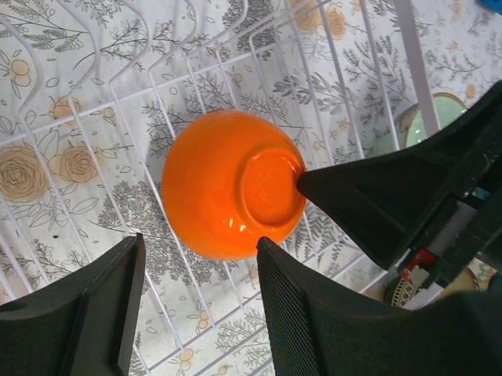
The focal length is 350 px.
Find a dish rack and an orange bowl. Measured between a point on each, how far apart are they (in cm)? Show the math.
Dish rack: pixel (253, 60), depth ≈ 30.8 cm
Orange bowl: pixel (233, 165), depth ≈ 21.7 cm
Gap across the image ≈ 10.5 cm
Depth gap = 30.8 - 21.7 = 9.1 cm
Straight-line distance = √(gap across the image² + depth gap²) = √(10.5² + 9.1²) = 13.9 cm
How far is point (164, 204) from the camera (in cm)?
24.6
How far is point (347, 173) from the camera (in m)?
0.202
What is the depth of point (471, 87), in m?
0.453
